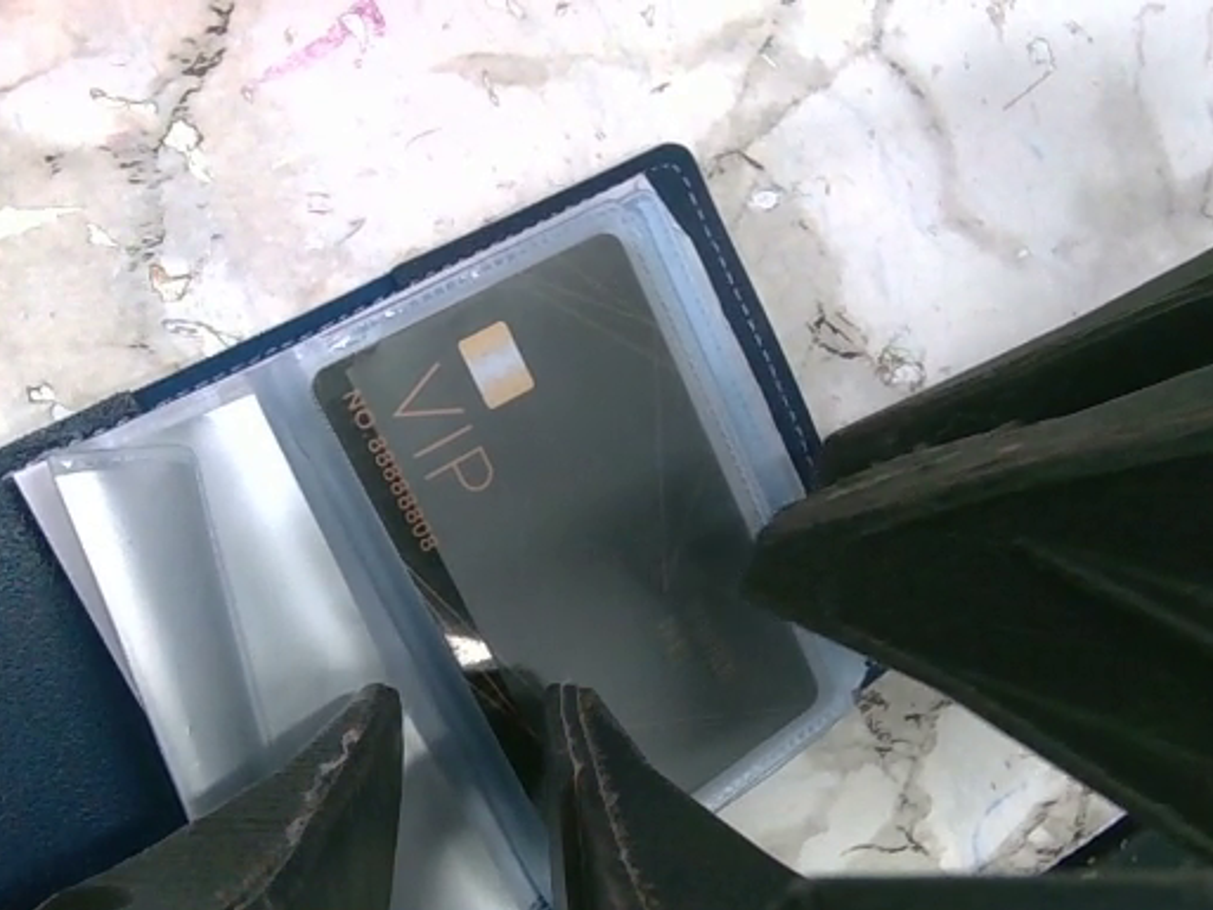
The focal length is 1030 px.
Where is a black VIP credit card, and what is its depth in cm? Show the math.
Position in the image: (514, 419)
Endpoints: (459, 300), (701, 784)
Apparent size = √((701 − 459)² + (784 − 300)²) = 541 px
Actual size ≈ 8.8 cm
Depth = focal length × actual size / apparent size = 1030 × 8.8 / 541 = 16.8 cm
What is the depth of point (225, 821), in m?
0.093
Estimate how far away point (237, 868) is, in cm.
8.1
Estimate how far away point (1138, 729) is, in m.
0.118
